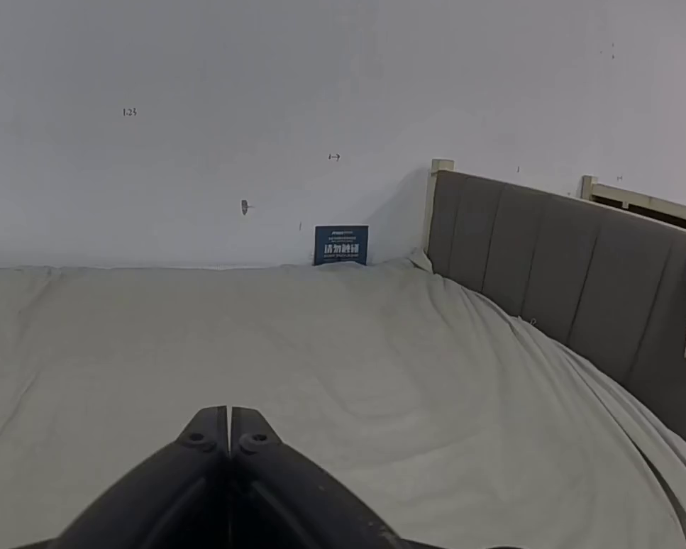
Prompt: From the camera, how far is the spot at pixel <370, 242>?
(1) 1.319 m
(2) 0.653 m
(3) 0.323 m
(4) 0.160 m
Response: (1)

Prompt: From the camera, how far is the spot at pixel <290, 341>?
(1) 1.234 m
(2) 2.019 m
(3) 3.303 m
(4) 0.754 m
Response: (4)

Prompt: From the camera, how far is the spot at pixel <435, 275>?
(1) 0.565 m
(2) 0.276 m
(3) 1.156 m
(4) 0.135 m
Response: (3)

Prompt: From the camera, how far is the spot at pixel <543, 66>?
(1) 2.462 m
(2) 4.532 m
(3) 1.337 m
Response: (3)

Prompt: From the camera, how far is the spot at pixel <545, 32>?
(1) 1.299 m
(2) 2.837 m
(3) 6.195 m
Response: (1)

Prompt: From the camera, how far is the spot at pixel <7, 27>?
(1) 0.372 m
(2) 0.723 m
(3) 0.191 m
Response: (2)

Prompt: At what distance from the camera does the spot at pixel <54, 247> appear?
(1) 0.989 m
(2) 0.582 m
(3) 0.343 m
Response: (1)

